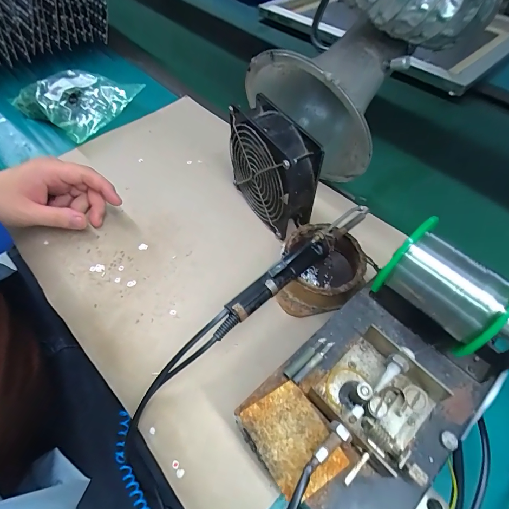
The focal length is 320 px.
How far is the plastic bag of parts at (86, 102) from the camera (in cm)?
51.7
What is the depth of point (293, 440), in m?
0.199
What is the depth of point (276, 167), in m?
0.345
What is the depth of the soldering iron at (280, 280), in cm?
30.4
